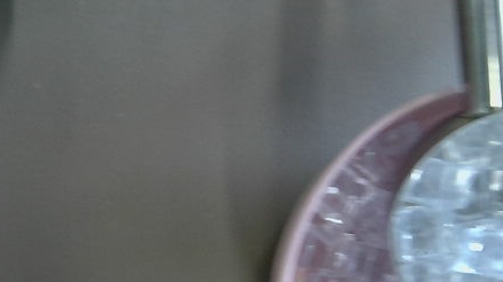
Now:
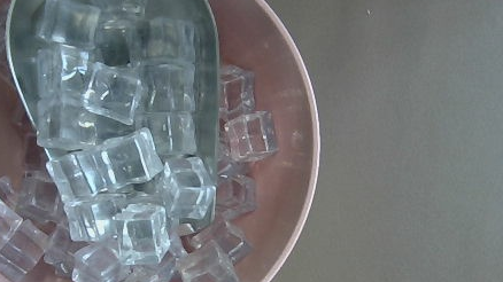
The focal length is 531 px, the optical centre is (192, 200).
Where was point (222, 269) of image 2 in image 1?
out of view
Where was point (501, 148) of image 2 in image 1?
out of view
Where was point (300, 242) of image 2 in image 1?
out of view
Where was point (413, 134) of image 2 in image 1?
out of view
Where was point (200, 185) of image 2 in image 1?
out of view
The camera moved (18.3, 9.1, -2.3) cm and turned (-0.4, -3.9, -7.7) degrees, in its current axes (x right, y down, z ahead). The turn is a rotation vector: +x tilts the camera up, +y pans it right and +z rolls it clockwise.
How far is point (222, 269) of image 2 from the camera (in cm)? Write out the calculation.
Match in image 1: out of view, so can't triangulate
Estimated depth ≈ 27.2 cm
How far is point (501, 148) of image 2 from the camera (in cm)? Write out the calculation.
Match in image 1: out of view, so can't triangulate
Estimated depth ≈ 35.9 cm
